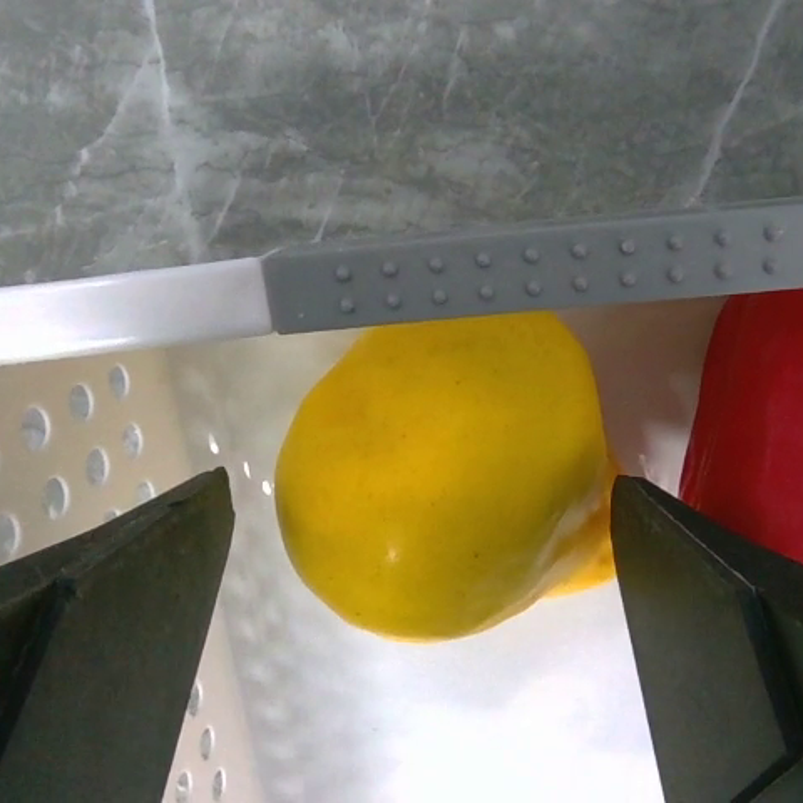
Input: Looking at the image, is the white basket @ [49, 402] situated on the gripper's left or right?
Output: Left
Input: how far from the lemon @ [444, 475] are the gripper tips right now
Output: 2.3 cm
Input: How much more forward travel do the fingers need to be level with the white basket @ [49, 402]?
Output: 0.8 cm
